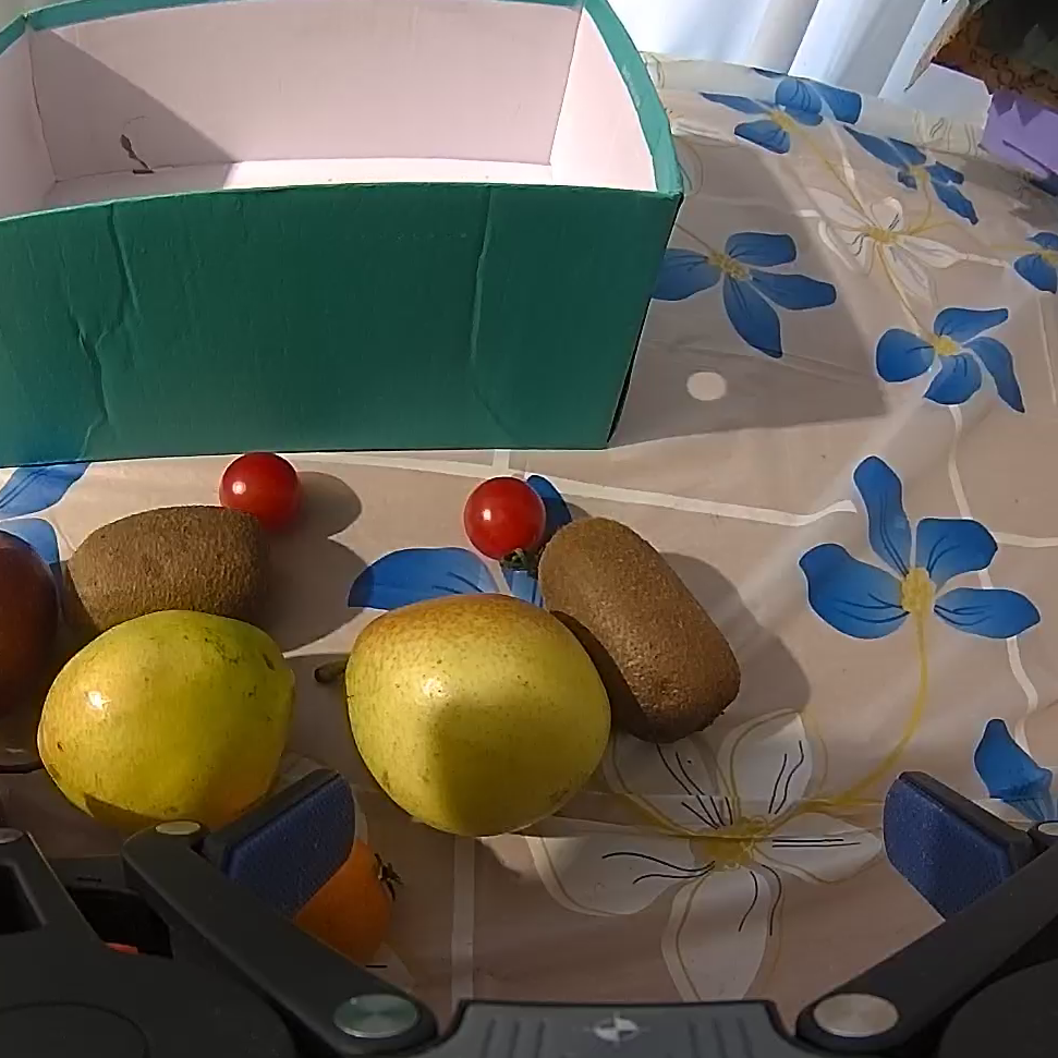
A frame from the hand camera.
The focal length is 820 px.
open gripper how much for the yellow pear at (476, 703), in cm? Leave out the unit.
6.1
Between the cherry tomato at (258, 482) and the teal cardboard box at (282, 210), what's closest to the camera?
teal cardboard box
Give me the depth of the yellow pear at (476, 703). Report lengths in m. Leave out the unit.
0.180
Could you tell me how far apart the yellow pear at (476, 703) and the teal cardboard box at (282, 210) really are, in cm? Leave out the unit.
13.4
